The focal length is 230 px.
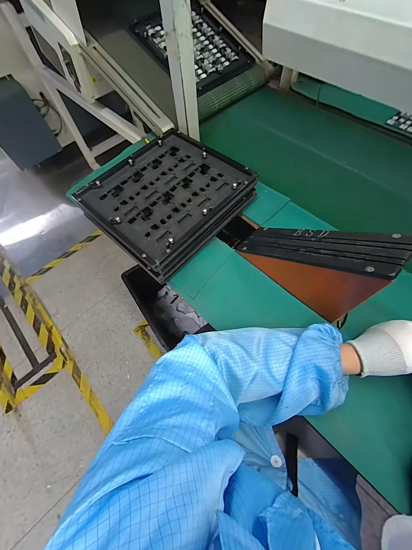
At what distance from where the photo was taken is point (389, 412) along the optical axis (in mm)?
353

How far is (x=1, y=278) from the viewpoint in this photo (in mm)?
1293

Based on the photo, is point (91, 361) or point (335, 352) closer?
point (335, 352)

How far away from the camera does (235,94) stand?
27.24 inches

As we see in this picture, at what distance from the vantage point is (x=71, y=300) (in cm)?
121.4

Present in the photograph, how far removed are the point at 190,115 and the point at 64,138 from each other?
1.44m

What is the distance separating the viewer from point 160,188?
0.49 metres

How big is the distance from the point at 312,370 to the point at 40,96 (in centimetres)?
189.4

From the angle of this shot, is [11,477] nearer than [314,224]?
No

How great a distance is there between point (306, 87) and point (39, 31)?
844 millimetres

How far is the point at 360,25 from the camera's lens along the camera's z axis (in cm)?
35.5

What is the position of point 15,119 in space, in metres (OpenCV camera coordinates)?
(-1.057, -0.864, 1.285)

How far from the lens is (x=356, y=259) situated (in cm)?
29.7

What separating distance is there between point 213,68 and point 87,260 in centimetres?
108.2

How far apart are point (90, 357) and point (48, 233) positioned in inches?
33.99

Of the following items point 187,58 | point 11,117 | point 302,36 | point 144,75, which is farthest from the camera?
point 11,117

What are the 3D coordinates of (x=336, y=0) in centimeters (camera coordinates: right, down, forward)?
(21.1, -44.4, 37.4)

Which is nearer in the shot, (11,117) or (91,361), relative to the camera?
(91,361)

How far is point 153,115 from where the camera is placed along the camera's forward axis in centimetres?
63.3

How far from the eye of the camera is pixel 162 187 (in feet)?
1.61

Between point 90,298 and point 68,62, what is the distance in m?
0.95

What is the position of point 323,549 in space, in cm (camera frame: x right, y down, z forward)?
(11.4, 26.6, 22.5)

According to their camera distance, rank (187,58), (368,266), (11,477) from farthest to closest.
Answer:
(11,477) → (187,58) → (368,266)
